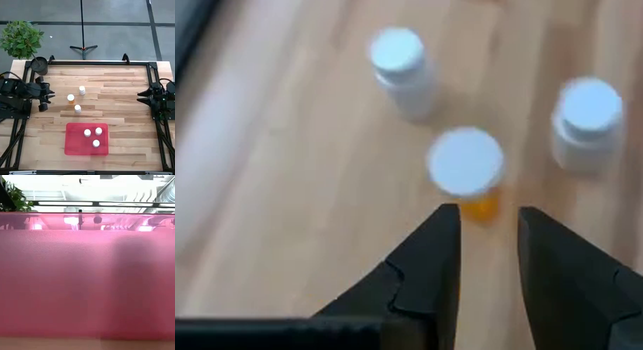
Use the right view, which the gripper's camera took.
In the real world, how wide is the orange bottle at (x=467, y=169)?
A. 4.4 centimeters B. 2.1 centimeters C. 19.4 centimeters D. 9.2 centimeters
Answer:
A
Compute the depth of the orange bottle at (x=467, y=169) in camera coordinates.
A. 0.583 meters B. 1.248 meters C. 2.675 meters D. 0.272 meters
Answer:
D
